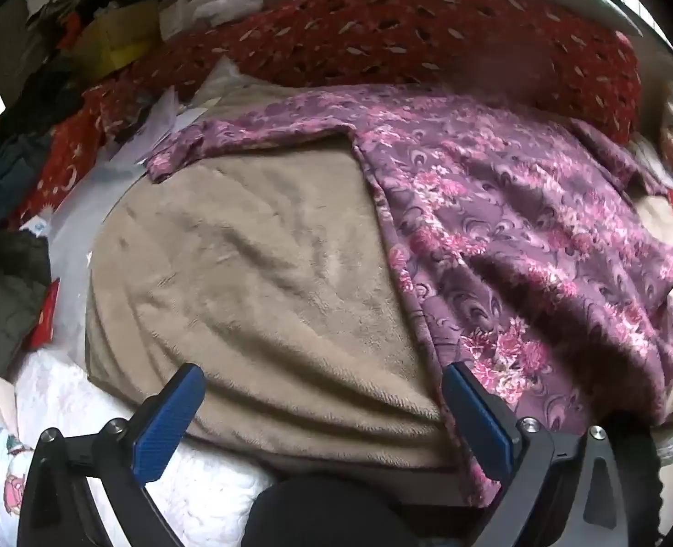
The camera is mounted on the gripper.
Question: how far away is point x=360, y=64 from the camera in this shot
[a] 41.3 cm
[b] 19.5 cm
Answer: a

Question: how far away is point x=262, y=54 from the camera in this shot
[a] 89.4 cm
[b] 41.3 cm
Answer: b

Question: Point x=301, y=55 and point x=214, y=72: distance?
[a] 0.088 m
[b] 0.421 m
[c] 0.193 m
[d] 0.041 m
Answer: c

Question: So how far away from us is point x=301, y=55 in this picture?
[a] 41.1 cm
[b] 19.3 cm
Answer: a

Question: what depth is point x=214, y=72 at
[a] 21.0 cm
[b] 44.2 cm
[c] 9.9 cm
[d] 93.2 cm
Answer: b

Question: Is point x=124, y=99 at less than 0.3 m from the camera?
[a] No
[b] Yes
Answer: a

